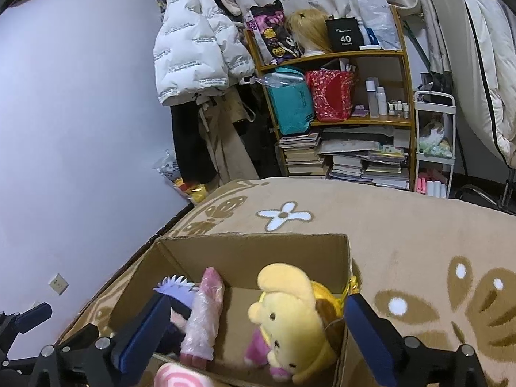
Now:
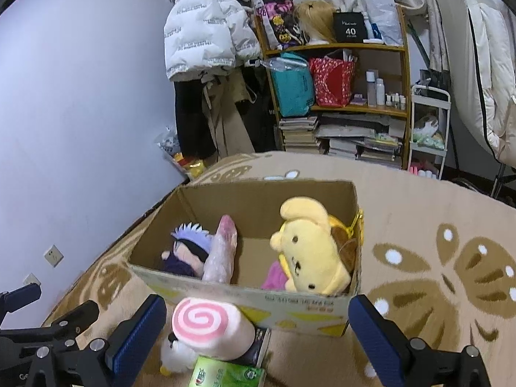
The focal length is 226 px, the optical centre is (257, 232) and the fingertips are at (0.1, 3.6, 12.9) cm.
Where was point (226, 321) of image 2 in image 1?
out of view
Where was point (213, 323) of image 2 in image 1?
out of view
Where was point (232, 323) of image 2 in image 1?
out of view
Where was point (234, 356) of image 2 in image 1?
out of view
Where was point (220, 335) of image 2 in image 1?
out of view
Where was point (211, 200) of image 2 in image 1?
[193, 252]
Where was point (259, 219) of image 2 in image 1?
[246, 270]
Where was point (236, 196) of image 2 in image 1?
[219, 249]
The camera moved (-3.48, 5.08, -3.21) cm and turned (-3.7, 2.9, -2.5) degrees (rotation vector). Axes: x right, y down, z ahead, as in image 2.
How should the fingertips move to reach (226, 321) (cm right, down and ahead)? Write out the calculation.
Match in image 1: out of view, so can't triangulate
Depth ≈ 19.8 cm
Right of the camera ≈ -2.9 cm
Down from the camera ≈ 8.3 cm
Offset = (right, down, depth) − fingertips = (-2.9, 8.3, 19.8) − (0.1, 3.6, 12.9) = (-3.0, 4.7, 6.9) cm
Would closing now pinch that exact spot? no
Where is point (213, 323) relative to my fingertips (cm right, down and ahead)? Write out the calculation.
Match in image 1: out of view, so can't triangulate
Depth ≈ 19.9 cm
Right of the camera ≈ -4.2 cm
Down from the camera ≈ 8.6 cm
Offset = (right, down, depth) − fingertips = (-4.2, 8.6, 19.9) − (0.1, 3.6, 12.9) = (-4.3, 5.0, 7.0) cm
Would closing now pinch that exact spot? no
